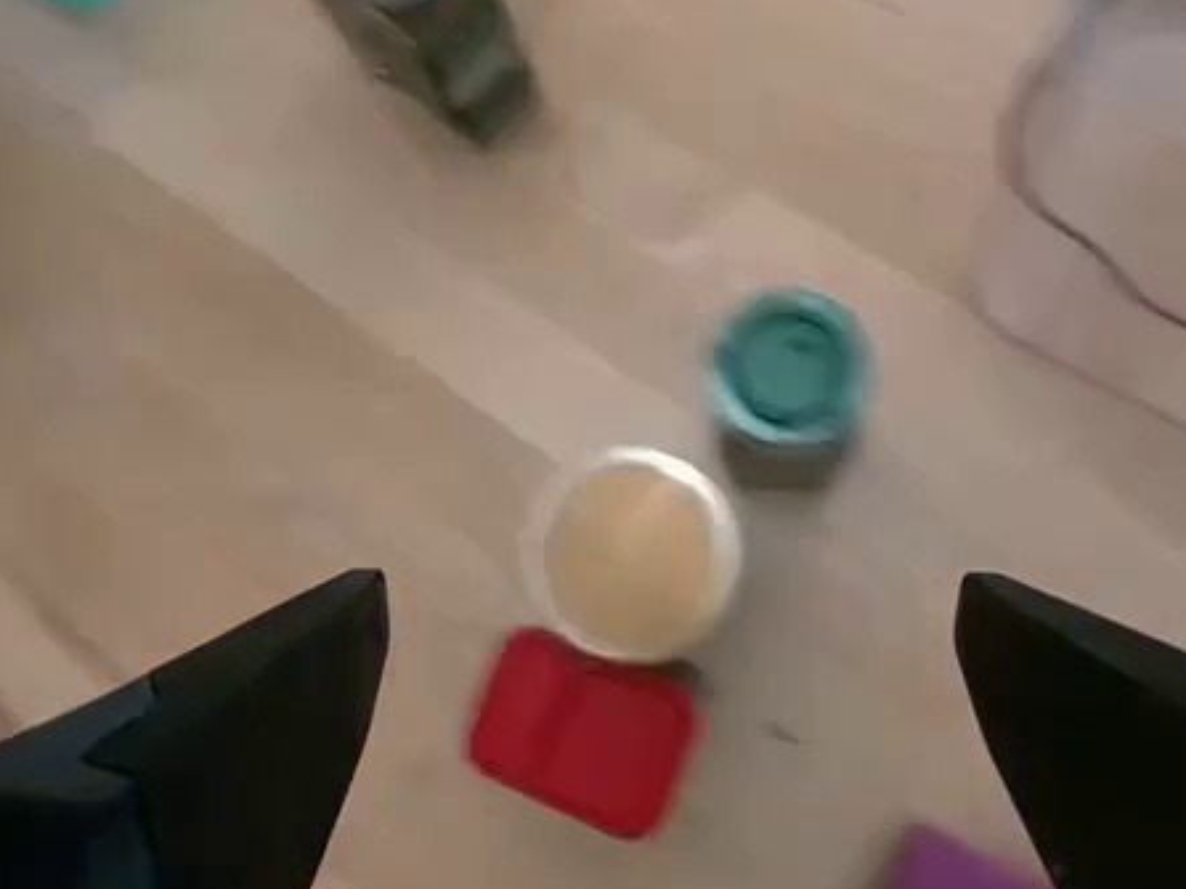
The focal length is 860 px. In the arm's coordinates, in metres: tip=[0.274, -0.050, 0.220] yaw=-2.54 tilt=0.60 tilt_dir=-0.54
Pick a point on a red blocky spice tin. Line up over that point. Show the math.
Red blocky spice tin: pixel (582, 733)
Where the gripper would land: (778, 609)
Offset right in the picture ≈ -0.053 m
Offset up in the picture ≈ -0.037 m
Picture right, in the arm's axes = (cos(yaw), sin(yaw)) = (cos(-2.54), sin(-2.54)) = (-0.824, -0.566)
Picture up, in the arm's axes = (-sin(yaw), cos(yaw)) = (0.566, -0.824)
Move = offset right × picture right + offset up × picture up = -0.053 × (-0.824, -0.566) + (-0.037) × (0.566, -0.824) = (0.023, 0.060) m
Target = tip + move = (0.274, -0.050) + (0.023, 0.060) = (0.297, 0.010) m
Distance to move = √(0.023² + 0.060²) = 0.064 m
Lined up already (within 0.02 m)? 0.064 ≥ 0.02, so no
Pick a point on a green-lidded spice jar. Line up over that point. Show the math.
Green-lidded spice jar: pixel (794, 356)
Where the gripper would land: (778, 609)
Offset right in the picture ≈ 0.013 m
Offset up in the picture ≈ 0.066 m
Picture right, in the arm's axes = (cos(yaw), sin(yaw)) = (cos(-2.54), sin(-2.54)) = (-0.824, -0.566)
Picture up, in the arm's axes = (-sin(yaw), cos(yaw)) = (0.566, -0.824)
Move = offset right × picture right + offset up × picture up = 0.013 × (-0.824, -0.566) + 0.066 × (0.566, -0.824) = (0.027, -0.062) m
Target = tip + move = (0.274, -0.050) + (0.027, -0.062) = (0.301, -0.112) m
Distance to move = √(0.027² + (-0.062)²) = 0.068 m
Lined up already (within 0.02 m)? 0.068 ≥ 0.02, so no
